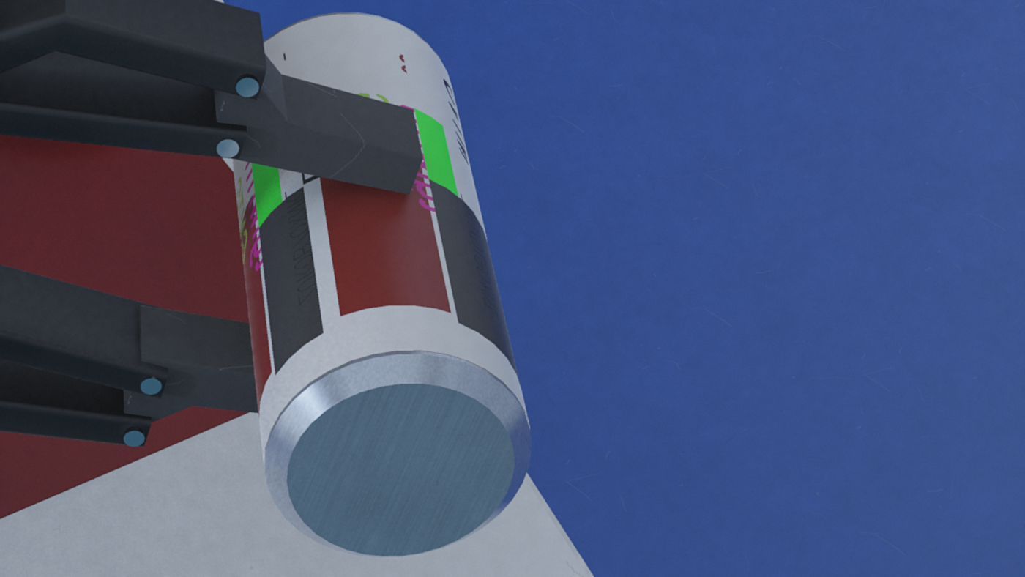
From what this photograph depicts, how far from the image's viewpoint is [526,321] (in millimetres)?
1683

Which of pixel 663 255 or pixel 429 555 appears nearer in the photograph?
pixel 429 555

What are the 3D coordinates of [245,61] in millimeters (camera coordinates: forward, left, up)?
(513, 53, 45)

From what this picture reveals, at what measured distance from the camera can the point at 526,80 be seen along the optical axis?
185.8 cm

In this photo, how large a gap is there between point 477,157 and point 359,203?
126.5cm

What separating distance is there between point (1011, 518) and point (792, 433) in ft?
0.475

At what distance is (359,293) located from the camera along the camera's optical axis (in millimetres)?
511

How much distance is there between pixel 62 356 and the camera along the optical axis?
0.548 metres

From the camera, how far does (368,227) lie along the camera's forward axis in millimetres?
528

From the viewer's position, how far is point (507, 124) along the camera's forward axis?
1822mm

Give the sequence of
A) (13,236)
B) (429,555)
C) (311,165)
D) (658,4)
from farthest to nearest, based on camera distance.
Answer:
(658,4), (13,236), (429,555), (311,165)

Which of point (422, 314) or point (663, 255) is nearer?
point (422, 314)

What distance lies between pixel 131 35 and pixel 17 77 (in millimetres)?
29

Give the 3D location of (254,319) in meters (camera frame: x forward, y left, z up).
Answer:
(0.536, 0.053, -0.006)

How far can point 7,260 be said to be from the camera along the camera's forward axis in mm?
705

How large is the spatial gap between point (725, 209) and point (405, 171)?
4.060 feet

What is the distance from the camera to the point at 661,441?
1.609 m

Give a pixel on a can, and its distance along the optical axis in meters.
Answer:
[379, 319], 0.504 meters
